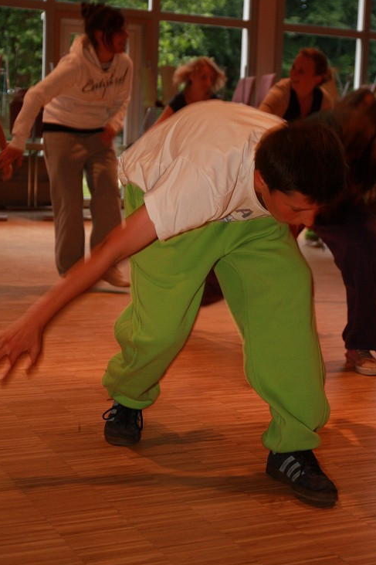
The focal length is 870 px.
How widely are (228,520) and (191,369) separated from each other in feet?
4.52

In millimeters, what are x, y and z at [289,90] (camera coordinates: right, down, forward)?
(563, -1057, 4795)

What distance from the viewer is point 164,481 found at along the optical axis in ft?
7.37

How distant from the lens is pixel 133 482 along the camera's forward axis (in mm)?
2231

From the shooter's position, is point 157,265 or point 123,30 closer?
point 157,265

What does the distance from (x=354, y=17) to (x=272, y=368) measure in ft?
33.3

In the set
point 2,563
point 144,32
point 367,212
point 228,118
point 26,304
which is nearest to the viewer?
point 2,563

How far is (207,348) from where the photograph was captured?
374 cm

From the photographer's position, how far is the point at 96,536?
1904mm

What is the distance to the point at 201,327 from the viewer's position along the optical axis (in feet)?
13.7

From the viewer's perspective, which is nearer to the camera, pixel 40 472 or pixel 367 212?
pixel 40 472

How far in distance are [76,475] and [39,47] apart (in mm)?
8490

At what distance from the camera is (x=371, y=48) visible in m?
11.6

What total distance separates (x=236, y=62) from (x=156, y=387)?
8.98 m

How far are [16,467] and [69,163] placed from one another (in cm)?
266

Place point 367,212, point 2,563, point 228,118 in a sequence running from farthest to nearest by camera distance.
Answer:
1. point 367,212
2. point 228,118
3. point 2,563

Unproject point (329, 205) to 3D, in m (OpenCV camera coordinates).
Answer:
(0.32, -0.17, 1.98)

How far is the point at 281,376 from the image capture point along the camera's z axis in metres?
2.20

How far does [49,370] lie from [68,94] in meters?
1.94

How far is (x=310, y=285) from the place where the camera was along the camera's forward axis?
7.41 ft

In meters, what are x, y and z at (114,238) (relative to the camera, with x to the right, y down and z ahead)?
(-0.16, -0.10, 1.93)

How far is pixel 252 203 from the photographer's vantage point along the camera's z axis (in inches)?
82.7
